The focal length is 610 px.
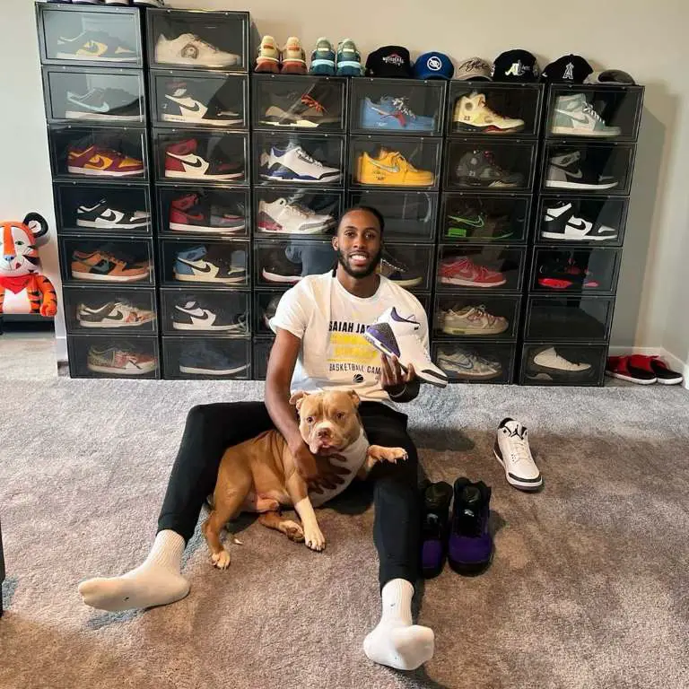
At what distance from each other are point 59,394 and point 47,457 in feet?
2.08

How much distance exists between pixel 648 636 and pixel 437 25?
2.58 metres

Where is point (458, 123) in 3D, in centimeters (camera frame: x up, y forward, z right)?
(98, 272, 51)

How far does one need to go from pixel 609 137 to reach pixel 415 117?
0.87 metres

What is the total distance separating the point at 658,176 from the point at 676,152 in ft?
0.44

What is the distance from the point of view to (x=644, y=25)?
113 inches

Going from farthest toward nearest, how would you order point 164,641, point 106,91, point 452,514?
point 106,91 > point 452,514 > point 164,641

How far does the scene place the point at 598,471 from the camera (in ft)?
6.86

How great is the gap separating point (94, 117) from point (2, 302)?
1.10 metres

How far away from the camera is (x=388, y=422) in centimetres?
182

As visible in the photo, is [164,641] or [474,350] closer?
[164,641]

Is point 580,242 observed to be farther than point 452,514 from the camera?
Yes

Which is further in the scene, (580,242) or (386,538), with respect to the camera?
(580,242)

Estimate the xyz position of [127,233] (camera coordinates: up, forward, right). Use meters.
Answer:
(0.50, 2.76, -0.97)

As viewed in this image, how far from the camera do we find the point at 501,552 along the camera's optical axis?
1619mm

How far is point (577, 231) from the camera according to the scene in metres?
2.85

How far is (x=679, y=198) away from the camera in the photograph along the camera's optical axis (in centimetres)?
306

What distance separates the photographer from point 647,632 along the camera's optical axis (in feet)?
4.45

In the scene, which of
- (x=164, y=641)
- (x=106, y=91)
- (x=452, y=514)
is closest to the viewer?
(x=164, y=641)

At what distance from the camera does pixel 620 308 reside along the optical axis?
3.24m

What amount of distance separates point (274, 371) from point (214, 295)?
3.93ft

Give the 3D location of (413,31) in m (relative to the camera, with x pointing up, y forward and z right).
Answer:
(1.44, 2.82, 0.32)

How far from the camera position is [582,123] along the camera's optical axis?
8.96ft
